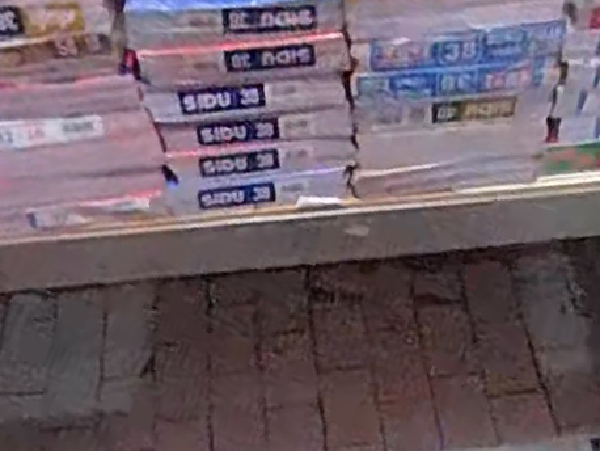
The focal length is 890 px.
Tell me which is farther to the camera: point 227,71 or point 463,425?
point 463,425

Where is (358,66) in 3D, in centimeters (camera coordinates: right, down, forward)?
(4.6, -12.4, 69.5)

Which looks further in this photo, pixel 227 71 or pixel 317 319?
pixel 317 319

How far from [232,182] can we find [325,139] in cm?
9.3

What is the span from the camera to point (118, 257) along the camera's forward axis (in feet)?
5.112

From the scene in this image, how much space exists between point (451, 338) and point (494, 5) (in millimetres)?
988

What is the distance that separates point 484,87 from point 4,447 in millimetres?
1190

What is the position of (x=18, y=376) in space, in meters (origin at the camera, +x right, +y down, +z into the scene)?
(-0.506, 0.273, 1.603)

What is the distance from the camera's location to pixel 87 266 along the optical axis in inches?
60.77

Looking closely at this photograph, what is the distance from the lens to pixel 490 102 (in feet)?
2.383

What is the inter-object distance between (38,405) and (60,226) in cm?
89.1

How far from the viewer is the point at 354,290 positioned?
1.631 metres

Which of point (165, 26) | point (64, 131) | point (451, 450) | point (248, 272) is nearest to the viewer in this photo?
point (165, 26)

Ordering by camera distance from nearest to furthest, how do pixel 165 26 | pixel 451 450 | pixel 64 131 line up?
pixel 165 26, pixel 64 131, pixel 451 450

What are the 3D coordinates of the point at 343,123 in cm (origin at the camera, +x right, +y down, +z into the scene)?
(3.7, -8.5, 74.4)

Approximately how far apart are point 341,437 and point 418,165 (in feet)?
2.781

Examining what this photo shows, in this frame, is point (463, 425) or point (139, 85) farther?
point (463, 425)

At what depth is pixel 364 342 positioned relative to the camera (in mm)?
1591

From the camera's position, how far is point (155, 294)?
161.0 centimetres

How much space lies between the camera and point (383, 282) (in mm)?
1635

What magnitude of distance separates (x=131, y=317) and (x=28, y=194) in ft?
2.846

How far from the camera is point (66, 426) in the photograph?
1.569 metres

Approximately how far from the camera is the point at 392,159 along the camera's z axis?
0.772 metres
